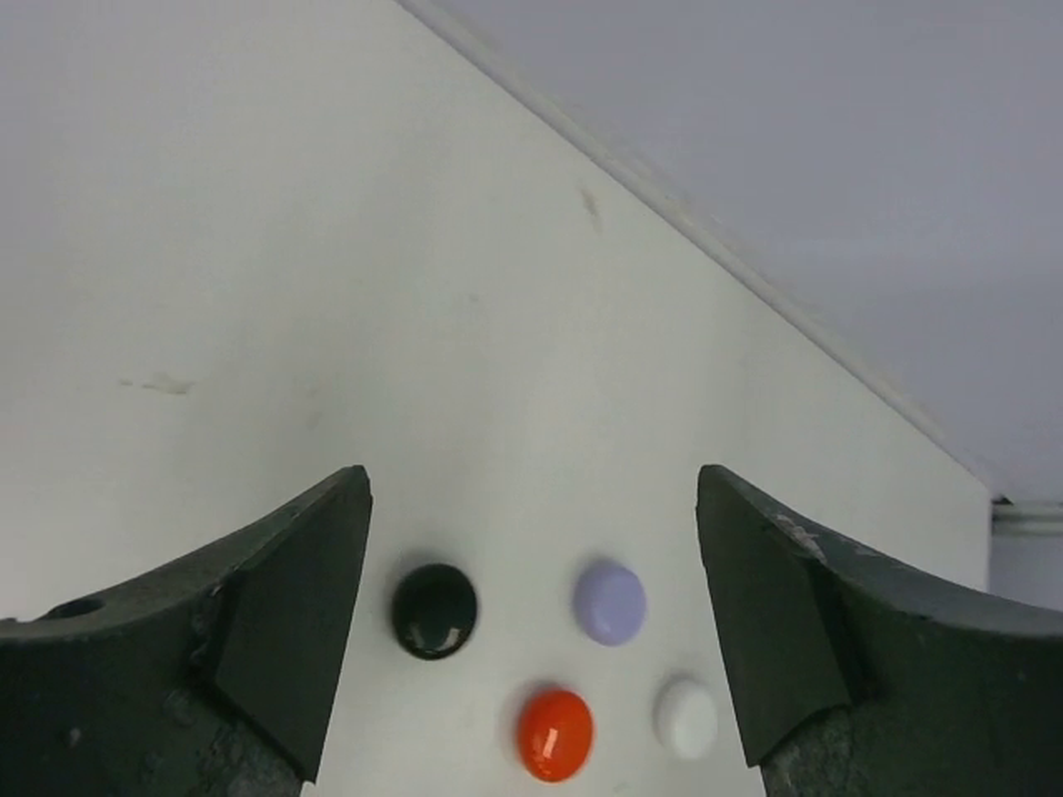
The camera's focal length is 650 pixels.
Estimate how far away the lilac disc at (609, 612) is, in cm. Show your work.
True span ≈ 4.9 cm
Endpoints: (609, 562), (609, 645)
Apparent span = 645 - 562 = 83 px
Depth = focal length · true span / apparent span = 650 · 4.9 / 83 = 38.4 cm
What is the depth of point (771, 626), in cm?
10.4
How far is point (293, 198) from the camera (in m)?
0.333
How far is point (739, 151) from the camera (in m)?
0.431
